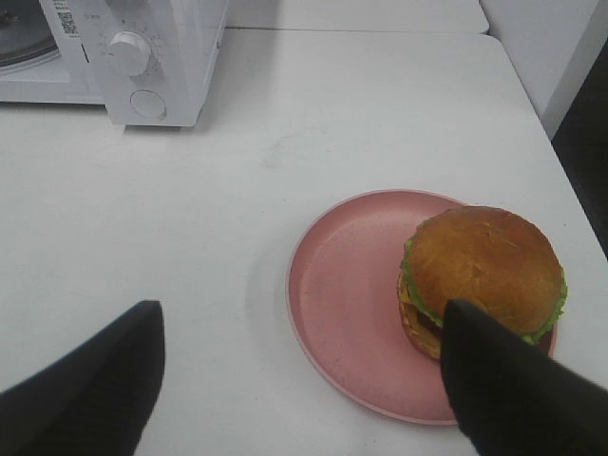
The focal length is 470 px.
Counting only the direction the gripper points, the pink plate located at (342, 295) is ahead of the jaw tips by 23.4 centimetres.
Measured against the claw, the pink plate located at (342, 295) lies right.
